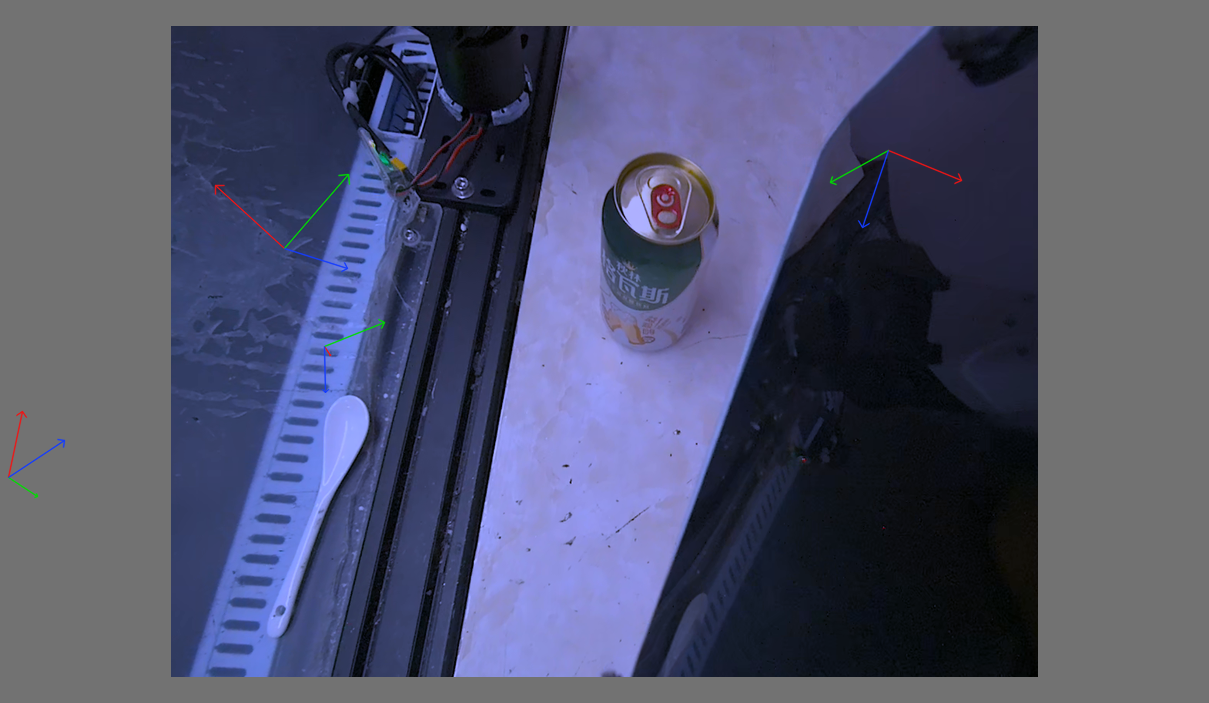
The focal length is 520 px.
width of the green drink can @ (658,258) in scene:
59 mm
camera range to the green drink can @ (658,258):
274 mm
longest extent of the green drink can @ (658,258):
120 mm
